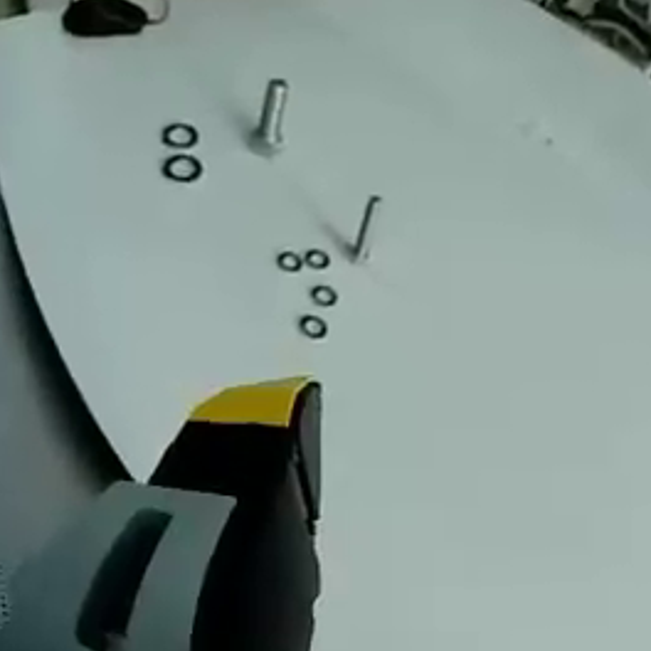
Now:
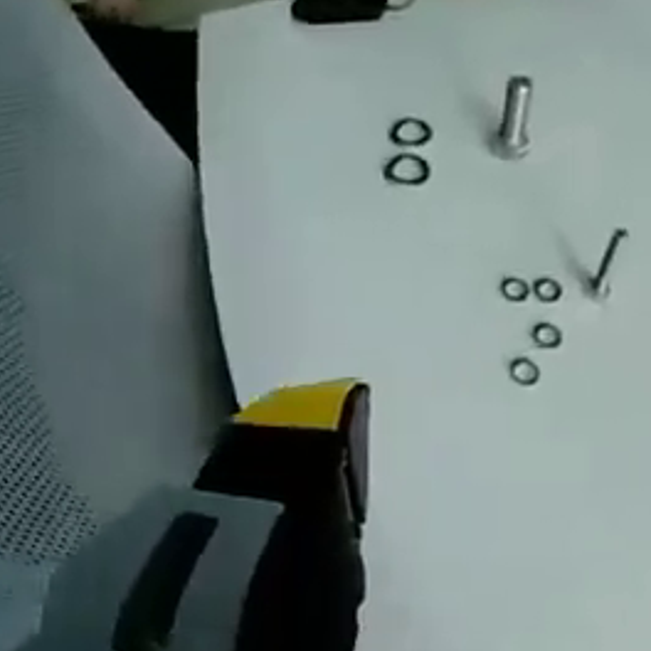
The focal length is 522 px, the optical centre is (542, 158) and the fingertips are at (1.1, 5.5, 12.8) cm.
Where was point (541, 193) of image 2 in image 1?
[299, 181]
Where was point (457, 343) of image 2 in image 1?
[247, 314]
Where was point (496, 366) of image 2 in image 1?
[287, 324]
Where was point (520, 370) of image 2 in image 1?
[309, 325]
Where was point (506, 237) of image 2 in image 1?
[273, 222]
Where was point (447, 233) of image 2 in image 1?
[224, 220]
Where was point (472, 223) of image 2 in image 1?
[242, 212]
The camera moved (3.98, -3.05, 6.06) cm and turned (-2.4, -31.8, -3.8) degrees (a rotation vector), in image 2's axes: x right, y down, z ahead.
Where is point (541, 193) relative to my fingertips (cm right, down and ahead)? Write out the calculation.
Same point in image 1: (299, 181)
Lens distortion: too large to triangulate
Depth by eye ≈ 39.4 cm
Right of the camera = (x − centre x) × depth / focal length = (541 − 542) × 39.4 / 522 = -0.1 cm
Down from the camera = (y − centre y) × depth / focal length = (193 − 158) × 39.4 / 522 = 2.6 cm
Offset = (right, down, depth) − fingertips = (-0.1, 2.6, 39.4) − (1.1, 5.5, 12.8) = (-1.2, -2.9, 26.6) cm
Between the fingers? no
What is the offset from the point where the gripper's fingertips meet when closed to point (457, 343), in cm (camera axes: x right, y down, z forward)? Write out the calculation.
Same point in image 1: (247, 314)
Lens distortion: too large to triangulate
Depth by eye ≈ 29.0 cm
Right of the camera ≈ -5.0 cm
Down from the camera ≈ 10.9 cm
Offset = (right, down, depth) − fingertips = (-5.0, 10.9, 29.0) − (1.1, 5.5, 12.8) = (-6.1, 5.4, 16.2) cm
Between the fingers? no
